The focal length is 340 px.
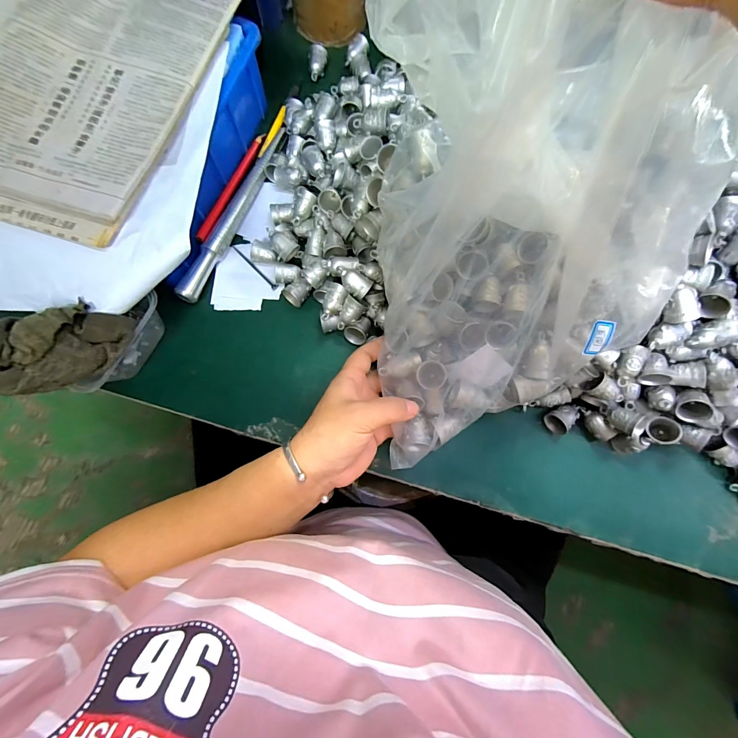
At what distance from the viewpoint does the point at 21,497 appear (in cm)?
102.9

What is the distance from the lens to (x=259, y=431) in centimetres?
34.9

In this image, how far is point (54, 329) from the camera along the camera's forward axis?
26.9 cm

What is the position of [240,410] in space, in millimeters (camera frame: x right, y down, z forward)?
(-134, 43, 356)

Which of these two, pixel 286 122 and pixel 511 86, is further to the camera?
pixel 286 122

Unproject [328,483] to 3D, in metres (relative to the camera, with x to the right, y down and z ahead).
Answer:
(-0.031, 0.088, 0.261)

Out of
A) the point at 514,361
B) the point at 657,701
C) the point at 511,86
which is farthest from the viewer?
the point at 657,701

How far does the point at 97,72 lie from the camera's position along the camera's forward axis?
0.311m

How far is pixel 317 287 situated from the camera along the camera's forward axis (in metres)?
0.359

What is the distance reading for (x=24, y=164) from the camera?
29.3cm

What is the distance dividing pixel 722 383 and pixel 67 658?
1.560 feet

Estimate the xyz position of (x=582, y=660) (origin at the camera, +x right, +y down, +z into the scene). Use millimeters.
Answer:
(551, 753, 881)

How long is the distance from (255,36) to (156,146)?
18.2cm

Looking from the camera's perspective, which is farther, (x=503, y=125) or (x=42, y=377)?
(x=42, y=377)

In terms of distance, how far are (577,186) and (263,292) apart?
305mm

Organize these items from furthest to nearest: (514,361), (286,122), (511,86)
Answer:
(286,122) > (514,361) > (511,86)

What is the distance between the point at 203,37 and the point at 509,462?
19.88 inches

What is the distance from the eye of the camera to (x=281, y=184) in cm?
39.4

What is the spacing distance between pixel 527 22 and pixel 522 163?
5.0 centimetres

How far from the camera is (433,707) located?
17.2 cm

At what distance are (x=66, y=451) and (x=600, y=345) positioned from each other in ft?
4.523

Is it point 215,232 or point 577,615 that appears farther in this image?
point 577,615

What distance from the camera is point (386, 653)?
0.196m
